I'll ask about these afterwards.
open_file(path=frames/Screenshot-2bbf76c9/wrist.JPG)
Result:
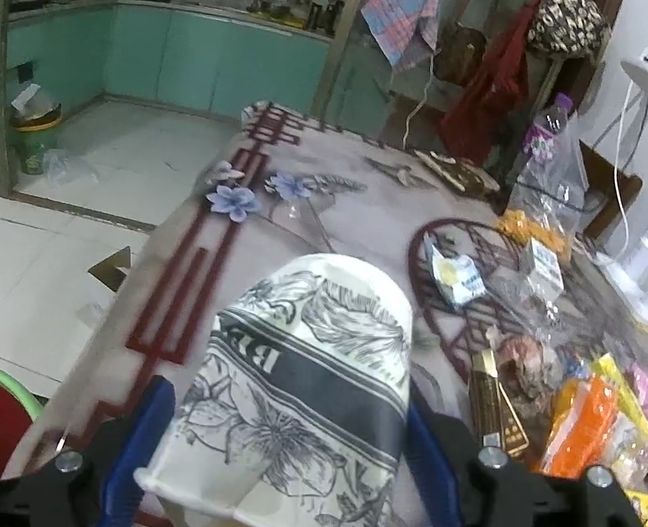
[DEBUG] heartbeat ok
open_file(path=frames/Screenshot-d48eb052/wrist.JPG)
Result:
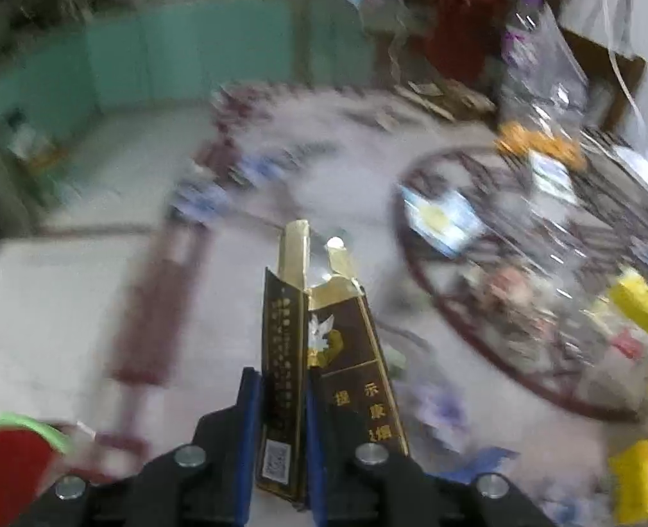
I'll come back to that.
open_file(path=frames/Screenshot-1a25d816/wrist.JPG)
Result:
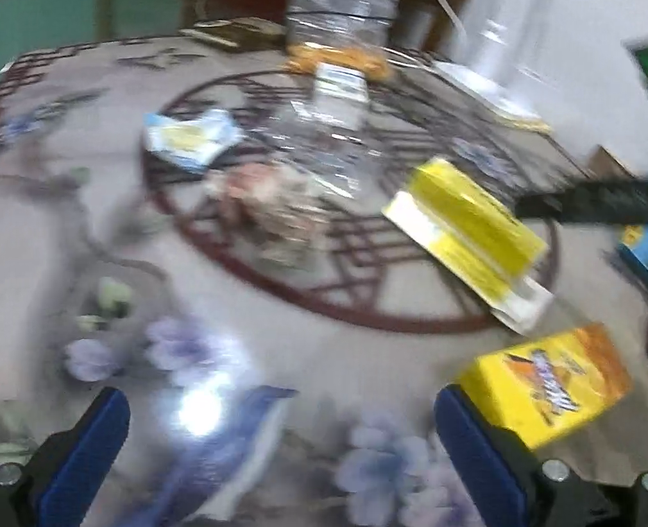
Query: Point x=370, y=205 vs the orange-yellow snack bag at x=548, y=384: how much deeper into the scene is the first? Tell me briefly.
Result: It's 5.3 inches farther away.
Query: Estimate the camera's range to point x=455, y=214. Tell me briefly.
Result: 11.2 inches or so.
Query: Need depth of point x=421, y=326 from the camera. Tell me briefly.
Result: 9.7 inches or so.
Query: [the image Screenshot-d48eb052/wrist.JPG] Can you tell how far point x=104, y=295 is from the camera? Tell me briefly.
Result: It's roughly 48.7 inches from the lens.
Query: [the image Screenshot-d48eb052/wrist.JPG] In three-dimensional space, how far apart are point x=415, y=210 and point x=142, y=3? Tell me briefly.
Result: 112.0 inches
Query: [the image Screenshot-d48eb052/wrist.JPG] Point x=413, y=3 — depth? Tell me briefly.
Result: About 36.5 inches from the camera.
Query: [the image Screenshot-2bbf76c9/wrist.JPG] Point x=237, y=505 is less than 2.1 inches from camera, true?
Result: Nope
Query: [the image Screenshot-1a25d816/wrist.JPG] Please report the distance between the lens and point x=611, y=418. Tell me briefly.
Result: Approximately 8.9 inches.
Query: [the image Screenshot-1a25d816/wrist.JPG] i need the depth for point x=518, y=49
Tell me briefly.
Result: Its depth is about 24.4 inches.
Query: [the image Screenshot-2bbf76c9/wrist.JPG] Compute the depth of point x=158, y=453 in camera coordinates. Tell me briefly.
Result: Around 2.8 inches.
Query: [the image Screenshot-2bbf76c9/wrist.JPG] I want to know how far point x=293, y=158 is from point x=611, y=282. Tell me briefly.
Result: Roughly 26.2 inches in a straight line.
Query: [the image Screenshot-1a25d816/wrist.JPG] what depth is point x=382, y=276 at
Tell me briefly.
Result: Its depth is about 10.6 inches.
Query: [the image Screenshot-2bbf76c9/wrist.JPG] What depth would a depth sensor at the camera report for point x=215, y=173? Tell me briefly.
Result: About 17.5 inches.
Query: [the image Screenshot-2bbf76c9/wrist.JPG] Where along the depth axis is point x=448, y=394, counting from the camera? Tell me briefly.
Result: Close to 11.7 inches.
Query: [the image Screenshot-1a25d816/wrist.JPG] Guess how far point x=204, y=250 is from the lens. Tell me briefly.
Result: Its depth is about 9.9 inches.
